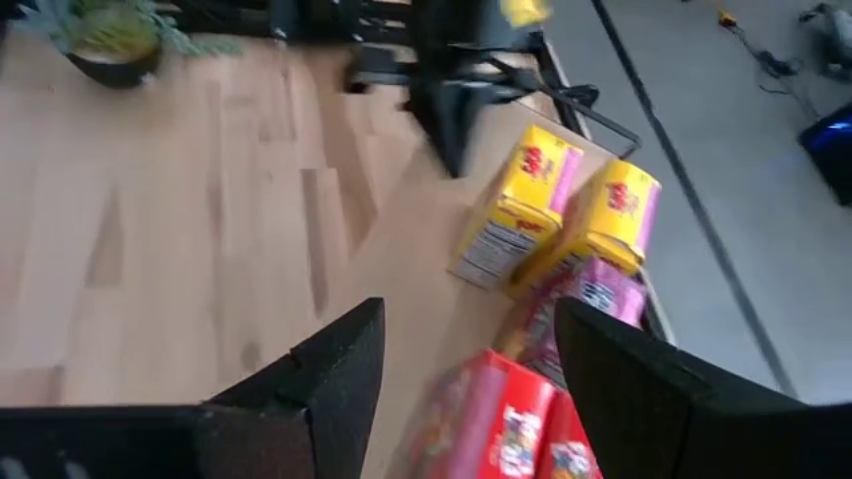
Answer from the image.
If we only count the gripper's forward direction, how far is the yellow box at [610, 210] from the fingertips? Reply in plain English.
The yellow box at [610, 210]: 6.6 inches.
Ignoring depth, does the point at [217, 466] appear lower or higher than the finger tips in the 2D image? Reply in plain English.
In the 2D image, the point at [217, 466] appears lower than the finger tips.
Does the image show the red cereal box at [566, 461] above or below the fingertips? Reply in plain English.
The red cereal box at [566, 461] appears below the fingertips in the image.
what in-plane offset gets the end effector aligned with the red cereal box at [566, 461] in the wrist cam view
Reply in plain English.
Slide 2.0 inches to the right and 4.3 inches down.
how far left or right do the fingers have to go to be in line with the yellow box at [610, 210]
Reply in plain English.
Around 4.0 inches to the right.
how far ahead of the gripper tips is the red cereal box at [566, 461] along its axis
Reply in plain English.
Around 2.2 inches to go.
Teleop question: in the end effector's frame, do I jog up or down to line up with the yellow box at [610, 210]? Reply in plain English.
To aim directly at the yellow box at [610, 210], the end effector must shift, in its own frame, down.
